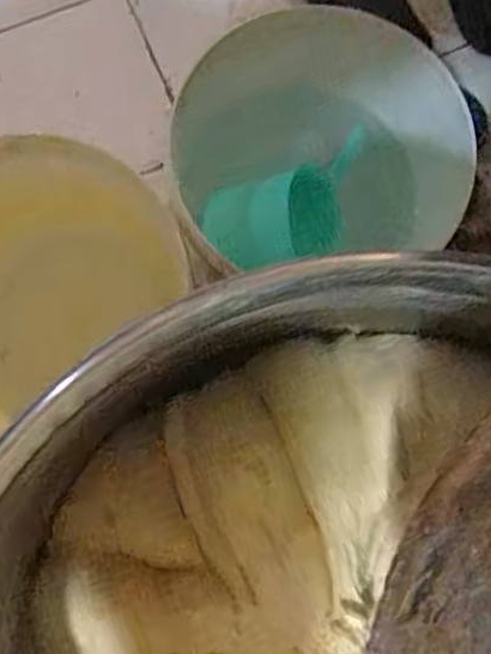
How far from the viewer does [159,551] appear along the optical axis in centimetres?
51.0

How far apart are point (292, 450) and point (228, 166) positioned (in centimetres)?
47.2

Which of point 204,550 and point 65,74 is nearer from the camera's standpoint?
point 204,550

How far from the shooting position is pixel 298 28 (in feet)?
2.397

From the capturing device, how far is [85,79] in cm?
105.2

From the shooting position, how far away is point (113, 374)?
0.371m

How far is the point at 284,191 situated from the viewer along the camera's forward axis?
2.570ft

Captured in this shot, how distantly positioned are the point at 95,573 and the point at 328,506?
18.3 cm

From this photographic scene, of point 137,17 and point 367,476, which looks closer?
point 367,476

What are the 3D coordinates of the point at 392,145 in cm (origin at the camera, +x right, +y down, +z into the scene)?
(17.7, -22.0, 87.1)

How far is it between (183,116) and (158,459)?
0.420 m

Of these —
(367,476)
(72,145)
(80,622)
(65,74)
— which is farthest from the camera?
(65,74)

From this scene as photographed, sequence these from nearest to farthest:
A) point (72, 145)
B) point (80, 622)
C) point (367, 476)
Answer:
point (367, 476), point (80, 622), point (72, 145)

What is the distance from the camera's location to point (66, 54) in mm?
1062

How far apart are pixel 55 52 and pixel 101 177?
39.6 centimetres

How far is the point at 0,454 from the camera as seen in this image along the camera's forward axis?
36.1 cm

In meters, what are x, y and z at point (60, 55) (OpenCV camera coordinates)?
(-0.280, -0.411, 1.065)

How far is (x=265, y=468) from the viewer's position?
499 mm

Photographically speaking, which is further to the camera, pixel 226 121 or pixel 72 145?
pixel 226 121

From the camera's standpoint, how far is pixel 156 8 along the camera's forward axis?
43.61 inches

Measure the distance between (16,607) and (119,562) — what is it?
85 millimetres

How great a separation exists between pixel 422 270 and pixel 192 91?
1.571ft

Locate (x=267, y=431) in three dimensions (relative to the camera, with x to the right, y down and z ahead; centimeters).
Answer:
(1.5, 7.1, 51.5)
